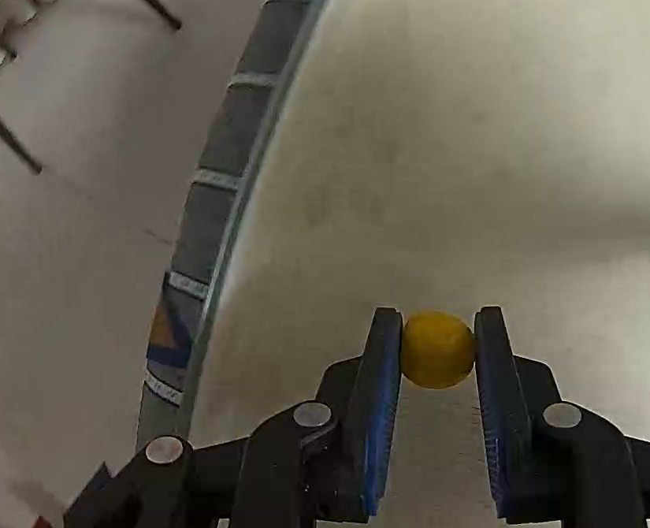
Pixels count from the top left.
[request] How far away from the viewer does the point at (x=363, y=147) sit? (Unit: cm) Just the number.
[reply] 16.2
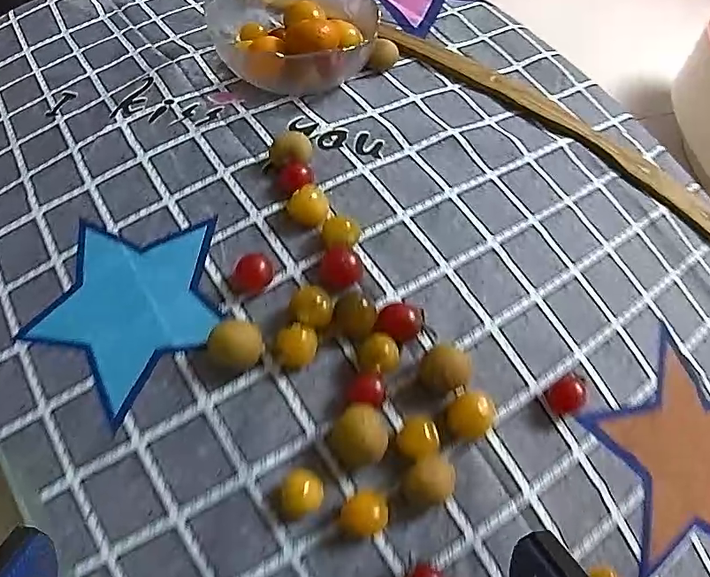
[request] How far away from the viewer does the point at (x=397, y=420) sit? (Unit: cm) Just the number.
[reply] 26.0
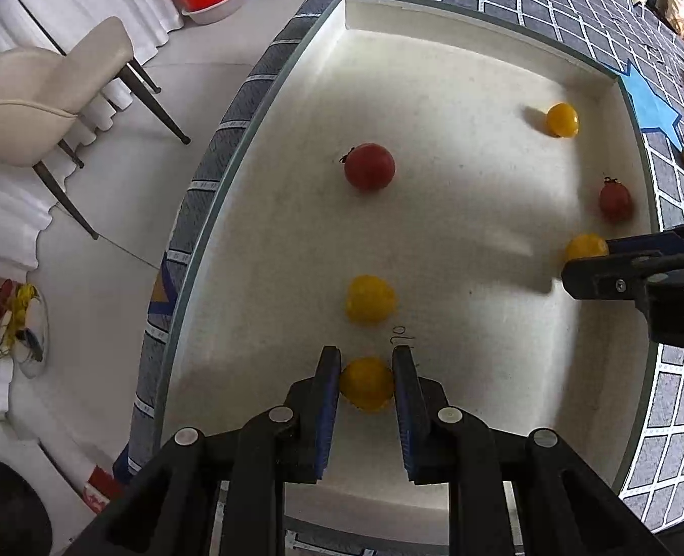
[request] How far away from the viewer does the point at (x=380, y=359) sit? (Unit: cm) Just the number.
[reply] 12.5
